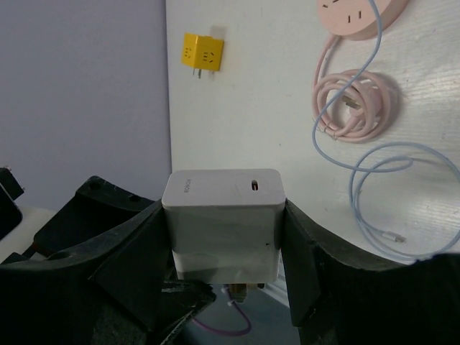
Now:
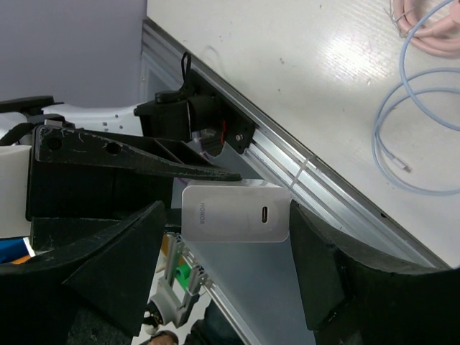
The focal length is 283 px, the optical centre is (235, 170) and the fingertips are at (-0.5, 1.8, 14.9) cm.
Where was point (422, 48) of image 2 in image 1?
[350, 140]
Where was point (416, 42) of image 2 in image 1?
[343, 138]
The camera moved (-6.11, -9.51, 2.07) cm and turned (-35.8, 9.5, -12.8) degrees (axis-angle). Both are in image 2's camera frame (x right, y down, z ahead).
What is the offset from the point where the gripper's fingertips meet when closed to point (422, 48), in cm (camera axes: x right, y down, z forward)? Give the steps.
In image 1: (350, 140)
Lens distortion: small
Without the rotation = (350, 140) rotated by (35.8, -9.5, 12.8) degrees = (348, -40)
Parallax in y = -40 - 48 = -88 px
Pixels from centre = -40 - 170 = -210 px
Depth = (focal length · move down - pixels from centre · move ahead) / parallax = (283 · (-9.51) - (-210) · 2.07) / (-88) = (-2691.33 - (-434.7)) / (-88) = -2256.63 / (-88) = 25.6 cm
Right of the camera ≈ 17.1 cm
Down from the camera ≈ -11.3 cm
From the fingertips = (right, down, depth) - fingertips = (17.1, -11.3, 25.6) - (-0.5, 1.8, 14.9) = (17.6, -13.1, 10.7) cm
Between the fingers? no
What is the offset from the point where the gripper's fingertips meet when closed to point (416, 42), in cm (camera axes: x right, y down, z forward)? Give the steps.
In image 1: (343, 138)
Lens distortion: small
Without the rotation = (343, 138) rotated by (35.8, -9.5, 12.8) degrees = (342, -46)
Parallax in y = -46 - 42 = -88 px
Pixels from centre = -46 - 170 = -216 px
Depth = (focal length · move down - pixels from centre · move ahead) / parallax = (283 · (-9.51) - (-216) · 2.07) / (-88) = (-2691.33 - (-447.12)) / (-88) = -2244.21 / (-88) = 25.5 cm
Right of the camera ≈ 16.5 cm
Down from the camera ≈ -11.8 cm
From the fingertips = (right, down, depth) - fingertips = (16.5, -11.8, 25.5) - (-0.5, 1.8, 14.9) = (17.0, -13.6, 10.6) cm
Between the fingers? no
